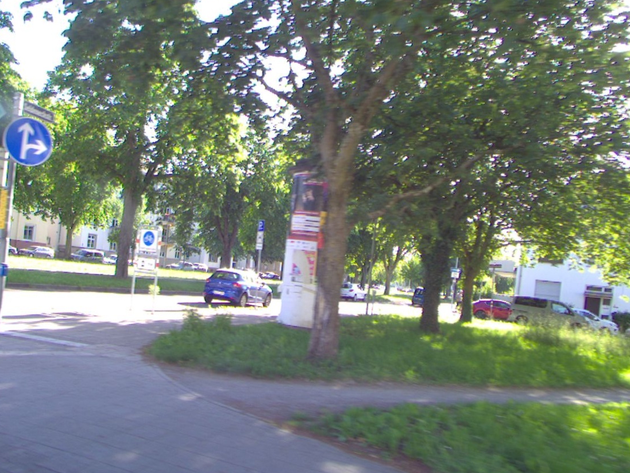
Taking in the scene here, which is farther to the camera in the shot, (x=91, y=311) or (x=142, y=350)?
(x=91, y=311)

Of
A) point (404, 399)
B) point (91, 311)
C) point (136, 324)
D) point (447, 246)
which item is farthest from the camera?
point (447, 246)

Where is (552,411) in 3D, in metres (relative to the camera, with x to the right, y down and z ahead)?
(2.67, 1.92, 6.68)

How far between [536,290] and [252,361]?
41.8 meters

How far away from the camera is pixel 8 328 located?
9.12 metres

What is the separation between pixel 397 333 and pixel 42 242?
6404 cm

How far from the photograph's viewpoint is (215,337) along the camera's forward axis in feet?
29.9

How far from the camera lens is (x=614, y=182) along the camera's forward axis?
12.9 meters

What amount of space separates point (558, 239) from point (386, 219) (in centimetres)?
1554

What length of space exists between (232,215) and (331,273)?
29.5 m

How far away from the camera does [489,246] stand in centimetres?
2760

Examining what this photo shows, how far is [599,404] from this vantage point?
27.6ft

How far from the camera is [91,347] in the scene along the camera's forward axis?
313 inches

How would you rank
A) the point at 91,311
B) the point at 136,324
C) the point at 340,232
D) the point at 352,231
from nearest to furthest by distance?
the point at 340,232
the point at 352,231
the point at 136,324
the point at 91,311

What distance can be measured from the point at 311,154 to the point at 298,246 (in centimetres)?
490

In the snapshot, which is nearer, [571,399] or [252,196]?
[571,399]

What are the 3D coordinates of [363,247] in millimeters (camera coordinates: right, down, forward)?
(4552, 1129, 56115)

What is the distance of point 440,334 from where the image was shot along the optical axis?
17.5m

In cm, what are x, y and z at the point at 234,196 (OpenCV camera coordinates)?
(-512, -237, 3538)

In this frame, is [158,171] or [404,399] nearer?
[404,399]

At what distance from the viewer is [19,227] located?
64981 mm

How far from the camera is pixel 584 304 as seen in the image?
44.1 metres

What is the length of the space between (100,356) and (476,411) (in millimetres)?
4752
